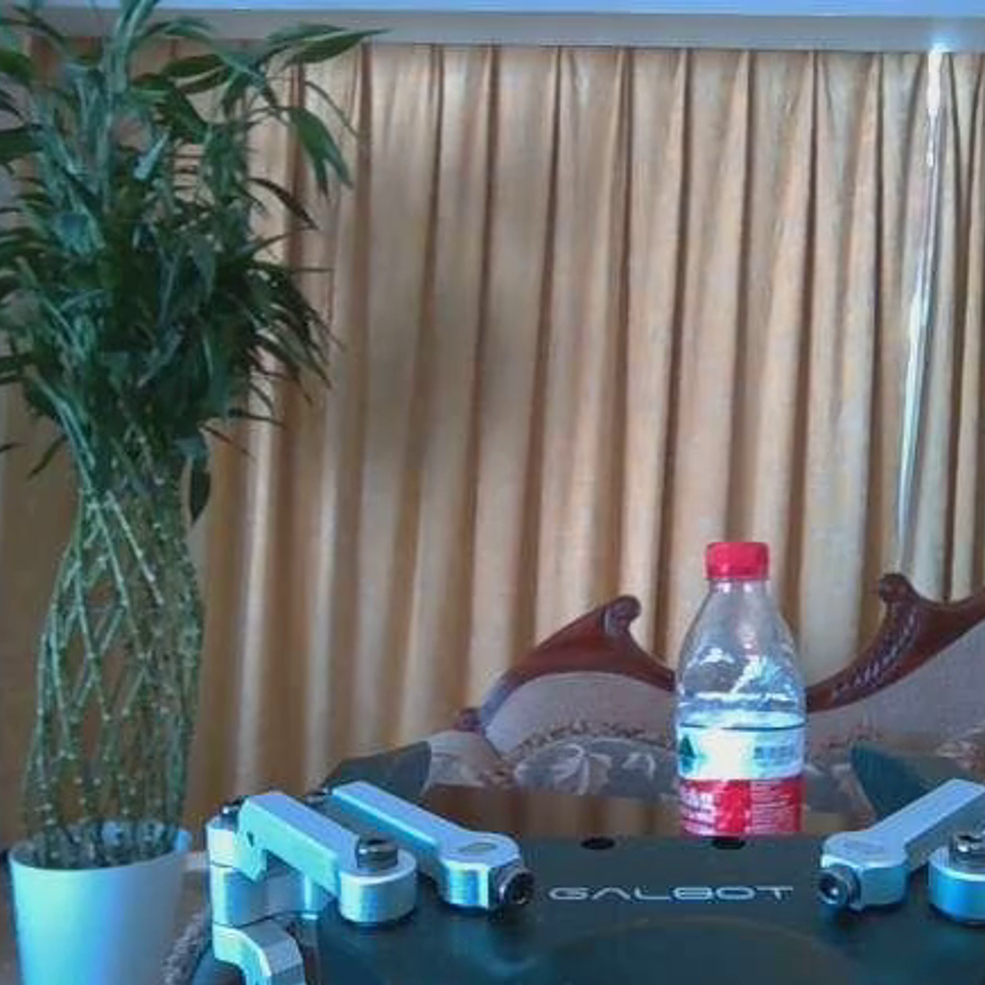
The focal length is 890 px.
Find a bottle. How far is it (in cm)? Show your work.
Position in the image: (739, 701)
Endpoints: (676, 690), (805, 690)
Span in pixels = 805 - 676 = 129 px
True span ≈ 6.4 cm
Distance from the camera = focal length · true span / span in pixels = 890 · 6.4 / 129 = 44.2 cm
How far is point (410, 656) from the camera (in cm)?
248.4
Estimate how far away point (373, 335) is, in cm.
244.6
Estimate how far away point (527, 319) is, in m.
2.426
